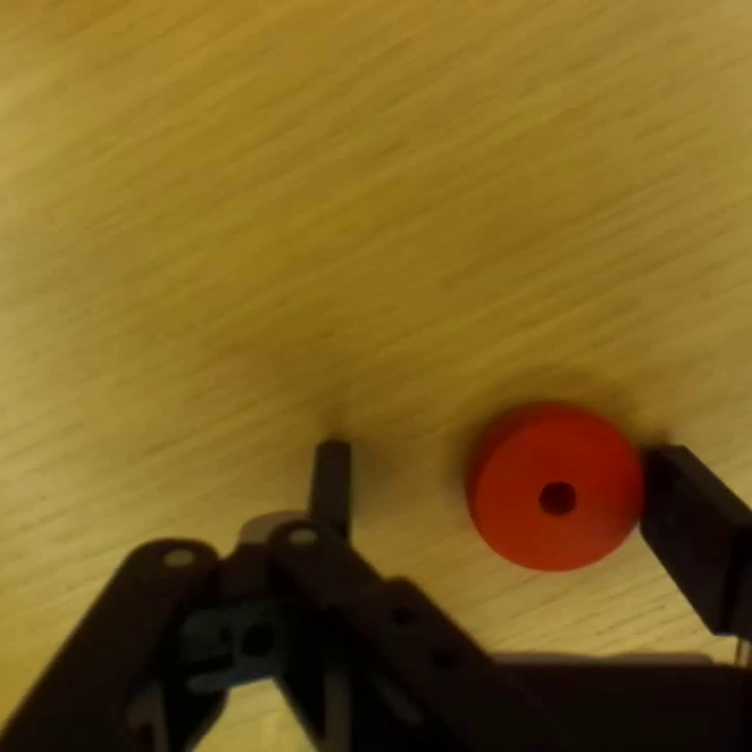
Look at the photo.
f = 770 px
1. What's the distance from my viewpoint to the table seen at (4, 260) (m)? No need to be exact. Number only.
0.15
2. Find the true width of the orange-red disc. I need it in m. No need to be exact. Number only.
0.04
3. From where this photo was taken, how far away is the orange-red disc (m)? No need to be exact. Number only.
0.16
